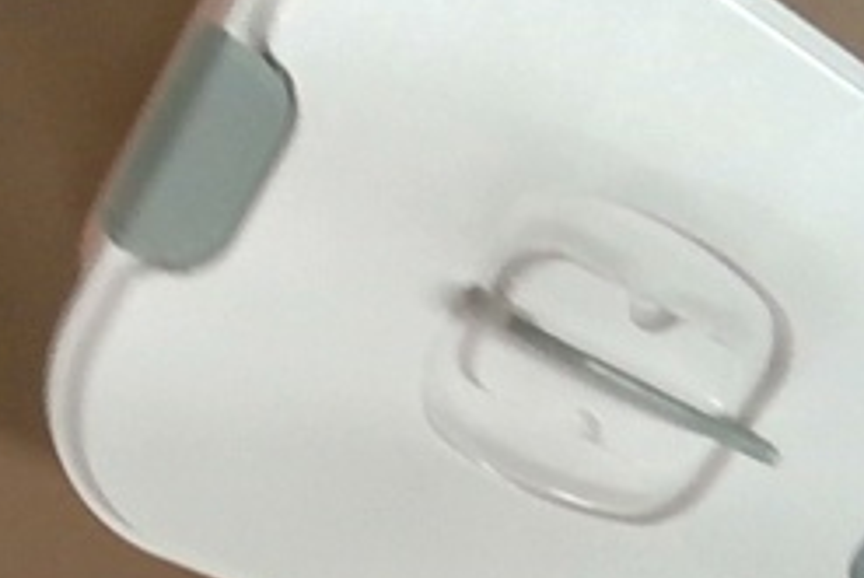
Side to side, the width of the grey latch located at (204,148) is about 3.7cm.
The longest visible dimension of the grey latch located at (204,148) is 6.4cm.
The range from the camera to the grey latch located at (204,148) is 36.9cm.
